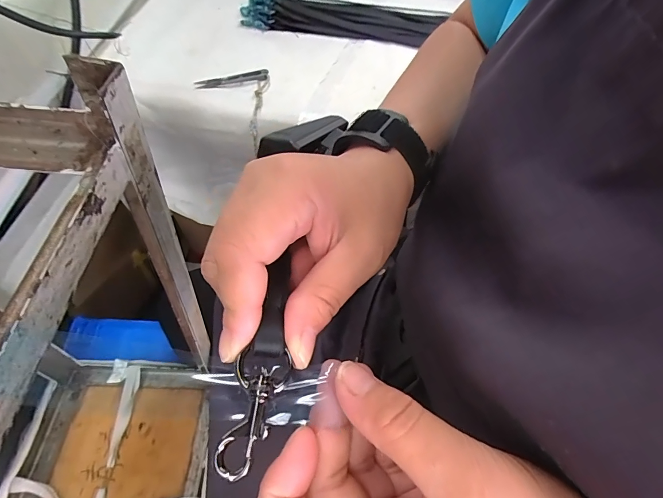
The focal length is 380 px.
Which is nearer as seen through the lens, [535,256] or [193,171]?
[535,256]

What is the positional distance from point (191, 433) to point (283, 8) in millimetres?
713

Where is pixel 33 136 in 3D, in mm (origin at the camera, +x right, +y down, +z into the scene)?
(-166, -63, 210)

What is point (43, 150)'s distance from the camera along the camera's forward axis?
21.2 cm

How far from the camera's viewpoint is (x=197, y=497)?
18.87 inches

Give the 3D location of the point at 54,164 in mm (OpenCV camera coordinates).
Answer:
(-149, -45, 202)

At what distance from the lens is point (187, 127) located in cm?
54.5

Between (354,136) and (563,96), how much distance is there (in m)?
0.10

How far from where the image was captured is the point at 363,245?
166mm

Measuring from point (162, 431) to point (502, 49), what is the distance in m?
0.60

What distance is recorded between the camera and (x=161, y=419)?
21.52 inches

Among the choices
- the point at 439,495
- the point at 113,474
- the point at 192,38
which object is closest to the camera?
the point at 439,495

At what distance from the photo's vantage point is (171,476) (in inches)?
20.22

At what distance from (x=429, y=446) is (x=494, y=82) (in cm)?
15.9

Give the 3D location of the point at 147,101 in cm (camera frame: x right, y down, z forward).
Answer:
(-25.7, -20.5, 52.4)

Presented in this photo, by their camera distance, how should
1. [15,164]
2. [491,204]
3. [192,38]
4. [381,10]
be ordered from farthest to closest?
[381,10] > [192,38] > [15,164] > [491,204]

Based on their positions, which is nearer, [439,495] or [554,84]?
[439,495]

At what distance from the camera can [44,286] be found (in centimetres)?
14.1

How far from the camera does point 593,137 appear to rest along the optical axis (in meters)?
0.13

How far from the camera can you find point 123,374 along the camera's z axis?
0.56m

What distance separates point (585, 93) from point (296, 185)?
0.11 meters

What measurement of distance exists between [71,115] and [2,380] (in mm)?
138

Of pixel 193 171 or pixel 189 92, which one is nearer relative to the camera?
pixel 189 92
